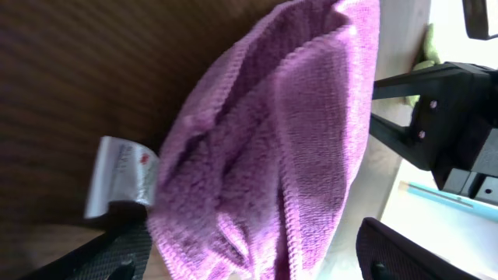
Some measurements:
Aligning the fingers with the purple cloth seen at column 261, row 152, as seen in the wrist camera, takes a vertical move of 1.1 inches up.
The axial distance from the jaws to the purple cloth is 0.4 inches.
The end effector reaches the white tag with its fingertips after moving 1.6 inches to the left, 1.0 inches up and 0.0 inches forward.
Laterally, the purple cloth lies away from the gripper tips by 0.2 inches to the right.
